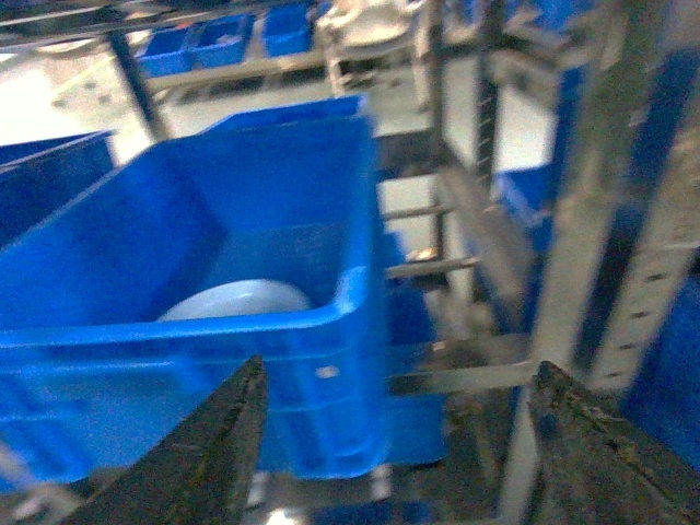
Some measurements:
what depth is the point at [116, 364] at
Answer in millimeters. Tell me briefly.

The estimated depth of the point at [116, 364] from the camera is 264 mm.

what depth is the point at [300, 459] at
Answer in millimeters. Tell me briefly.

The estimated depth of the point at [300, 459] from the camera is 332 mm.

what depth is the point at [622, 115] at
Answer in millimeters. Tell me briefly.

The estimated depth of the point at [622, 115] from the camera is 272 mm.

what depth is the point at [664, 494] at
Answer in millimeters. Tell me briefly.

The estimated depth of the point at [664, 494] from the camera is 63 mm.

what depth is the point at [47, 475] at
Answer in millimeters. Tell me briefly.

The estimated depth of the point at [47, 475] from the camera is 361 mm.

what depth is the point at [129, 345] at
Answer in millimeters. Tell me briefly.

The estimated depth of the point at [129, 345] from the camera is 260 mm.

